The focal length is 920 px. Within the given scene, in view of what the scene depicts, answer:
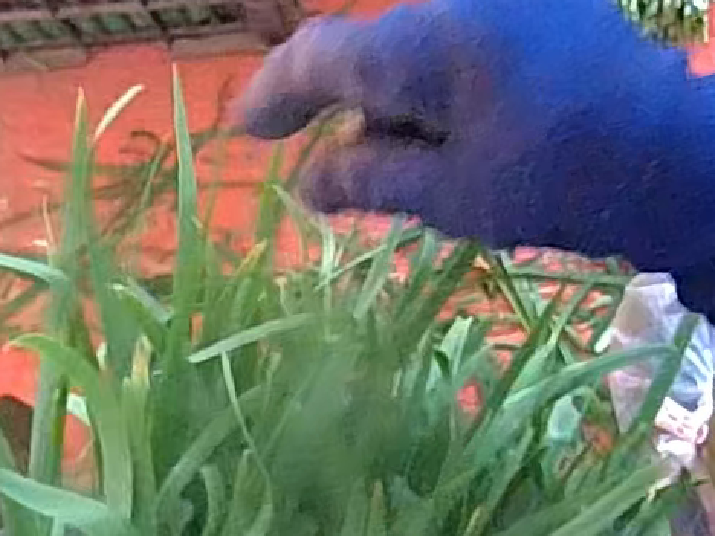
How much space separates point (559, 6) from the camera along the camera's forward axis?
226 millimetres

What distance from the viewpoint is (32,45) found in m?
0.820

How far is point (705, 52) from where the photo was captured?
31.26 inches

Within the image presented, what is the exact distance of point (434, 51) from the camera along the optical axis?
21.8 centimetres

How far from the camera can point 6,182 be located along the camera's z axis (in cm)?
82.6

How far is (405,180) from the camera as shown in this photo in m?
0.241

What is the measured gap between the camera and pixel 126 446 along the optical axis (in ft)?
0.844

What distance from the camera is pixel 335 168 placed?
0.837 ft

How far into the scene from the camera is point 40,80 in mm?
837
